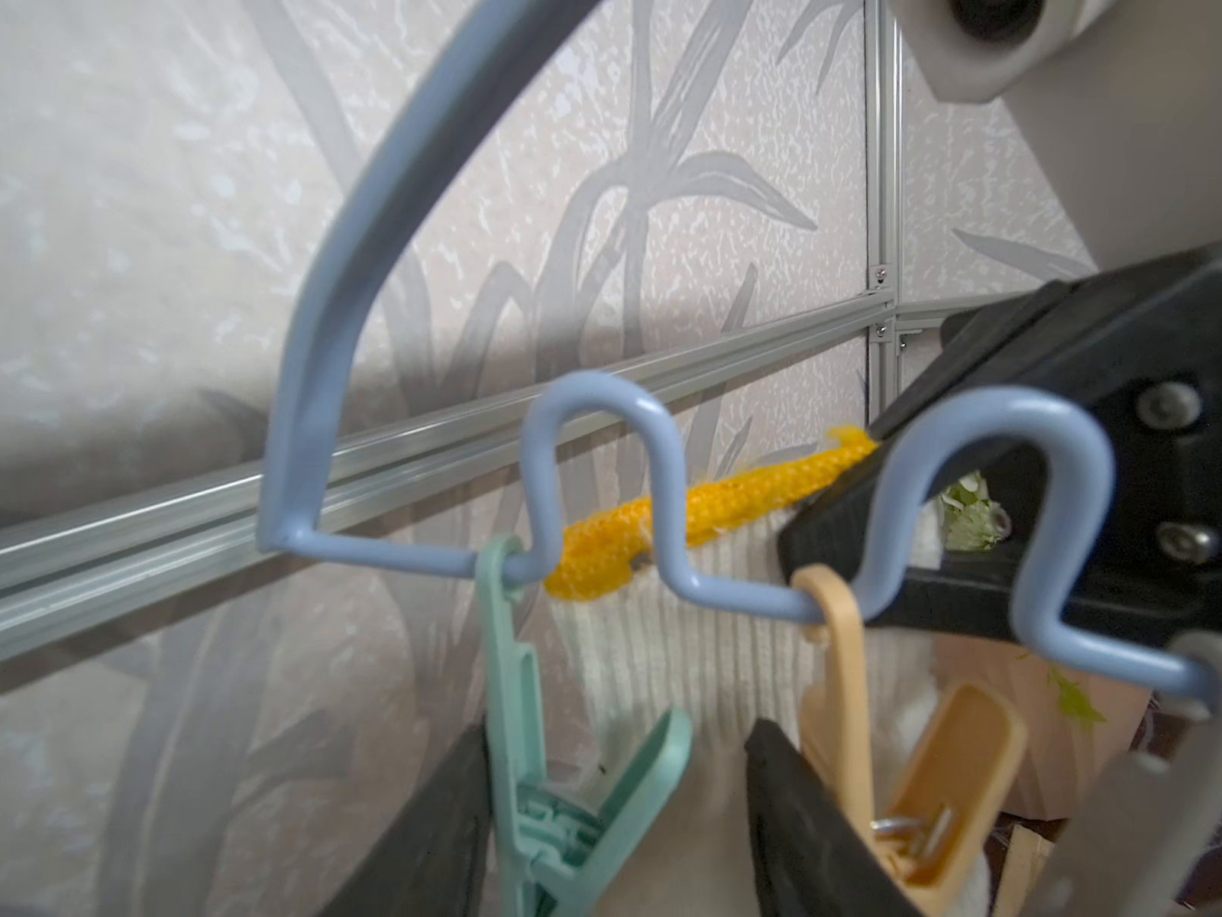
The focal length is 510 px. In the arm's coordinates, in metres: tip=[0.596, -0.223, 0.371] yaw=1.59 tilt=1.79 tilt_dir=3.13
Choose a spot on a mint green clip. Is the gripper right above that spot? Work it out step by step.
Mint green clip: at (562, 845)
Going straight down, the gripper lands at: (618, 746)
Gap right in the image ≈ -0.010 m
Gap up in the image ≈ -0.013 m
Image right, in the arm's axes = (cos(yaw), sin(yaw)) = (cos(1.59), sin(1.59)) = (-0.019, 1.000)
Image up, in the arm's axes = (-sin(yaw), cos(yaw)) = (-1.000, -0.019)
Move = gap right × image right + gap up × image up = -0.010 × (-0.019, 1.000) + (-0.013) × (-1.000, -0.019) = (0.013, -0.010) m
New position = tip + move = (0.596, -0.223) + (0.013, -0.010) = (0.609, -0.233) m
Distance to move = √(0.013² + (-0.010)²) = 0.016 m
Lined up (within 0.02 m)? 0.016 < 0.02, so yes
